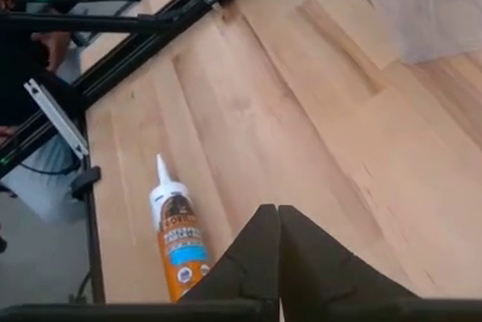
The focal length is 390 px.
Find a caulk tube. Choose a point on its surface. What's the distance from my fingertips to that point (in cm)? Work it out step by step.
Where the fingertips would meet: at (277, 221), depth ≈ 10.9 cm
Caulk tube: at (180, 238), depth ≈ 41.7 cm
Ahead = object depth - fingertip depth = 41.7 - 10.9 = 30.8 cm
Right of the fingertips ≈ -7.4 cm
Down from the fingertips ≈ 7.0 cm
Total distance = sqrt(ahead^2 + right^2 + down^2) = sqrt(30.8^2 + (-7.4)^2 + 7.0^2) = 32.4 cm
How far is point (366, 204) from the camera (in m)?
0.374
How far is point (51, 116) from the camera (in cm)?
65.3
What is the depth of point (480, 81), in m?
0.369
